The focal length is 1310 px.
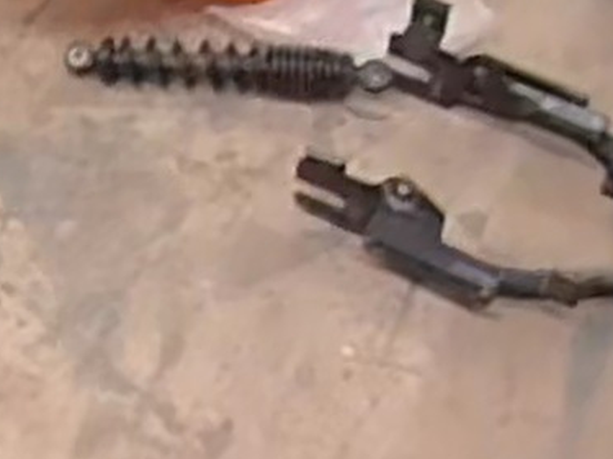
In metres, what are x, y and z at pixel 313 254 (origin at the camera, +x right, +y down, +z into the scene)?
(0.005, 0.020, 1.081)

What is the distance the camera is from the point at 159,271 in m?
1.052

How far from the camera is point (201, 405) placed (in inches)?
38.27

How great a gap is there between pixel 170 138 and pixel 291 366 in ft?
0.856

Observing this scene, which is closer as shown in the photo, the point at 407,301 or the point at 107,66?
the point at 407,301

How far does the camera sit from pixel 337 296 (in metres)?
1.058

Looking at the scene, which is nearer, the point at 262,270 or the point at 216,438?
the point at 216,438

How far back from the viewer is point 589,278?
3.441ft

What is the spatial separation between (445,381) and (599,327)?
135 mm

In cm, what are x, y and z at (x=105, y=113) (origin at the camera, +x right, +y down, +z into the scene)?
(-18.1, -10.5, 116.7)

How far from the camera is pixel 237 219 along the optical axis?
1.097 meters

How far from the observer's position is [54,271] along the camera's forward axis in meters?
1.038

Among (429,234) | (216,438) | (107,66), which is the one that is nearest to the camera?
(216,438)

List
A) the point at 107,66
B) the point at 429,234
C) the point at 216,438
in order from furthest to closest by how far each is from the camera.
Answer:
the point at 107,66
the point at 429,234
the point at 216,438

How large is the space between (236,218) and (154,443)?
0.229 meters

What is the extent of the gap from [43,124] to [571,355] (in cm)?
48.5

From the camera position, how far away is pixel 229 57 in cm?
118.3

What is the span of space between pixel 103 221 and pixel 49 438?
213mm

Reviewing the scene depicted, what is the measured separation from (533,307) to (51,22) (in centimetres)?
53.2

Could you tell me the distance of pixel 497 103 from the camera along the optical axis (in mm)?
1175

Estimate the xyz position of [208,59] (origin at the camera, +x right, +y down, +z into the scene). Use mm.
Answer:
(-89, -154, 1180)

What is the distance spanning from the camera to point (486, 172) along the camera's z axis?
1169 millimetres
